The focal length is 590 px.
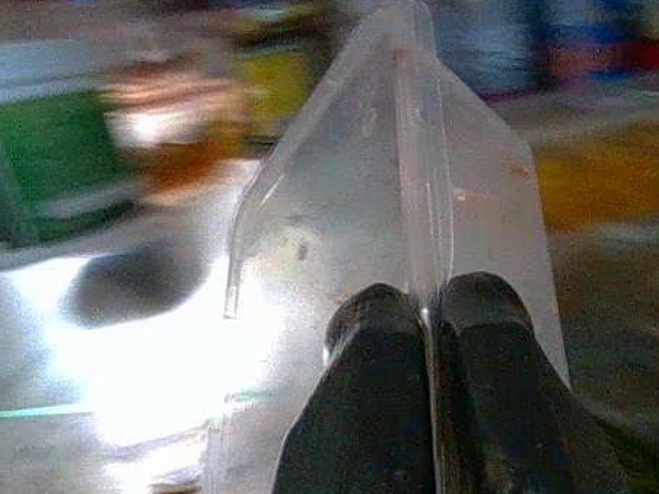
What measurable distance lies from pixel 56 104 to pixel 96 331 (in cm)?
13.0

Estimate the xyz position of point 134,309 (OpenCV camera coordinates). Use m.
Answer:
(-0.099, 0.032, 0.310)

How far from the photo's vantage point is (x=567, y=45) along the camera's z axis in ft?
1.255

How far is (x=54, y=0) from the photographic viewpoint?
34.8 cm

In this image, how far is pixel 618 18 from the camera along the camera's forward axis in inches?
14.49

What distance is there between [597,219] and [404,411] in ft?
0.914

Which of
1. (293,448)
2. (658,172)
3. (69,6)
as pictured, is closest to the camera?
(293,448)

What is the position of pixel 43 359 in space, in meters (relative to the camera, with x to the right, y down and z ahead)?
(-0.159, 0.063, 0.340)

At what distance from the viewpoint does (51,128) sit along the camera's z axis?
0.250 metres

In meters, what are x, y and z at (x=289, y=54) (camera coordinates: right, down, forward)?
(-0.023, -0.110, 0.345)

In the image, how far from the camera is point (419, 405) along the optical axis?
64mm

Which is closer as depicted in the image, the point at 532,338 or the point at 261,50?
the point at 532,338

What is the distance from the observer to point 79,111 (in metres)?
0.256

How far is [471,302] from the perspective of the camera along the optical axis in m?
0.084

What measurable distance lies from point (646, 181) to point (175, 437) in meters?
0.285

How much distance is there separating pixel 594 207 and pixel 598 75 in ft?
0.425

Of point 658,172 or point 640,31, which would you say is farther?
point 640,31

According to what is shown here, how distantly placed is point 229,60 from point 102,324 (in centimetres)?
17.2

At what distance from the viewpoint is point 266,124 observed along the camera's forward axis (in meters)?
0.366

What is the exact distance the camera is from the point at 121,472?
0.378m

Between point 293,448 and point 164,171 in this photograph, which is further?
point 164,171

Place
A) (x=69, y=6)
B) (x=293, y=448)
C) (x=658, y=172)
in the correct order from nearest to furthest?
(x=293, y=448)
(x=658, y=172)
(x=69, y=6)
